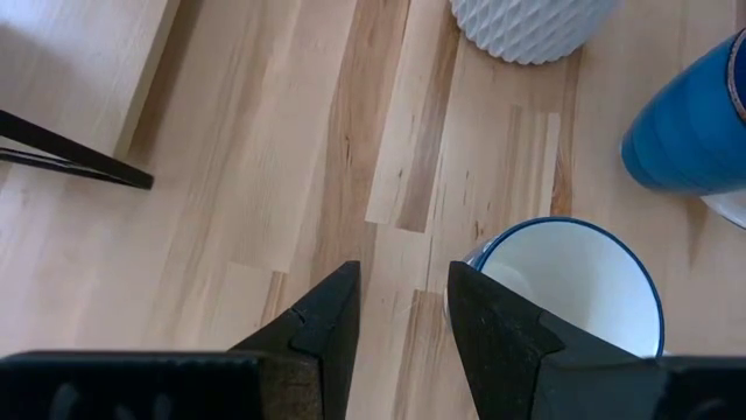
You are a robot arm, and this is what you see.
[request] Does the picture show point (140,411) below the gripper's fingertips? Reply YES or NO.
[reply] YES
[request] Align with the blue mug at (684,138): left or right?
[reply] right
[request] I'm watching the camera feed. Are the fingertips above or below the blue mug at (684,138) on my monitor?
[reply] below
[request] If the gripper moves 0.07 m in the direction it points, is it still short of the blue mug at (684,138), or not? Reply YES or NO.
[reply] YES
